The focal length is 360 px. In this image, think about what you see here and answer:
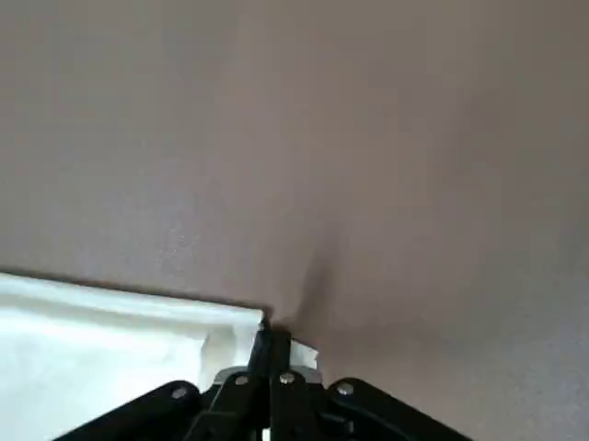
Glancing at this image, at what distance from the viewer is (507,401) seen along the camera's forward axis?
14.0 cm

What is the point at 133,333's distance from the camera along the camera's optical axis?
164 millimetres

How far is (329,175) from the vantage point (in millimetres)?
145

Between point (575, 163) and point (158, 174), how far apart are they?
16.5 cm

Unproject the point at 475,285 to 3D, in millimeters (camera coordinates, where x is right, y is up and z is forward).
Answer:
(70, -25, 139)

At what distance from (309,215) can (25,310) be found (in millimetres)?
145

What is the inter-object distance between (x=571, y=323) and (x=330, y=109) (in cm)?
12.4

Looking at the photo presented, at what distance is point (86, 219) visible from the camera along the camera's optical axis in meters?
0.165

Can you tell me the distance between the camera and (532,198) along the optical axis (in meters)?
0.133

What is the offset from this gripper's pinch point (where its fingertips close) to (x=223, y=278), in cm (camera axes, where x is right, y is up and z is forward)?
(-2.3, 3.0, 0.0)

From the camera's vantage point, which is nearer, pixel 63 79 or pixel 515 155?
pixel 515 155

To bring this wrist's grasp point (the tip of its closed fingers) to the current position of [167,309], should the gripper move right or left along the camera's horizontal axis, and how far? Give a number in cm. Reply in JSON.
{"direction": "left", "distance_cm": 5.0}

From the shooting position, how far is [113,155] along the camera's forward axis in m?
0.160

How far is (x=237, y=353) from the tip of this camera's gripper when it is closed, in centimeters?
1.8

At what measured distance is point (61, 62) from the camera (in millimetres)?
161

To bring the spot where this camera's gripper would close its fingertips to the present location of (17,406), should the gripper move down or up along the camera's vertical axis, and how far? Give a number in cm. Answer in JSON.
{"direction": "down", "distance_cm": 3.6}

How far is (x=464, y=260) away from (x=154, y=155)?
137mm

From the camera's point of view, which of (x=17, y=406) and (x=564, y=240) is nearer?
(x=564, y=240)

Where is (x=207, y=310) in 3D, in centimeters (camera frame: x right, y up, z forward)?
(-3.9, -3.9, 15.9)

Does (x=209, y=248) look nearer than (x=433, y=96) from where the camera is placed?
No

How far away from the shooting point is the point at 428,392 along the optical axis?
0.145 meters

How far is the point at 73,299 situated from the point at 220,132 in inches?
4.23

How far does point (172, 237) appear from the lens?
0.158 m

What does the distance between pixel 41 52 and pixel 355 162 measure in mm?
152

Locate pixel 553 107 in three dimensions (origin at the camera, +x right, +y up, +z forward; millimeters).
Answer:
(94, 42, 129)
